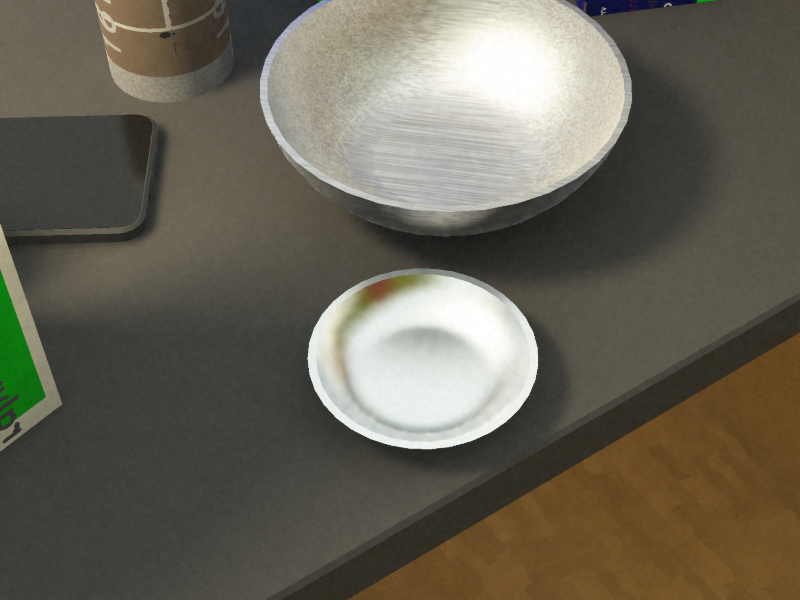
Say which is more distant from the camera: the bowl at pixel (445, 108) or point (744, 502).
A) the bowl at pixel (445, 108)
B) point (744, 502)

B) point (744, 502)

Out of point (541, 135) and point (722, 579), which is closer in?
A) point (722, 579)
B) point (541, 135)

B) point (541, 135)

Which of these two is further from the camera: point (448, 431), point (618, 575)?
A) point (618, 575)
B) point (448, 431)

A) point (618, 575)

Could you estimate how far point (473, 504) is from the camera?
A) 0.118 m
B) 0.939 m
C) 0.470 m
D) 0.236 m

C) 0.470 m

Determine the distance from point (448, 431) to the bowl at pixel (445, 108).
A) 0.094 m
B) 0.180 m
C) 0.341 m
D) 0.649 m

B) 0.180 m

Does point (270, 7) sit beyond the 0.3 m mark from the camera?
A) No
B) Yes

B) Yes

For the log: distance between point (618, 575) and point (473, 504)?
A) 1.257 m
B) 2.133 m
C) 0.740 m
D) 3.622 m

C) 0.740 m

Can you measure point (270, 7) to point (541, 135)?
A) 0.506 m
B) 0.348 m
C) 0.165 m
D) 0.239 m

C) 0.165 m

